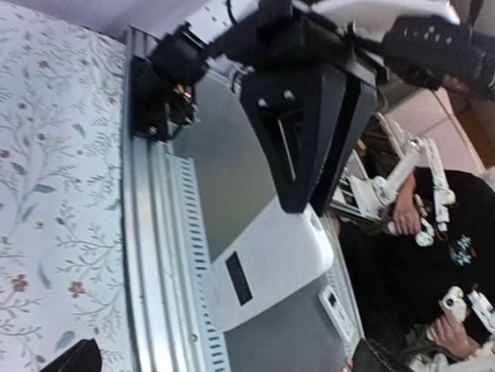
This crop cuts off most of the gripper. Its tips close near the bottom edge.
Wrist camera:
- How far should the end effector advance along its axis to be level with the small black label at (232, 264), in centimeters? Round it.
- 12 centimeters
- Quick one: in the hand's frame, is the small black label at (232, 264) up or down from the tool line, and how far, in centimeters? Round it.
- down 4 centimeters
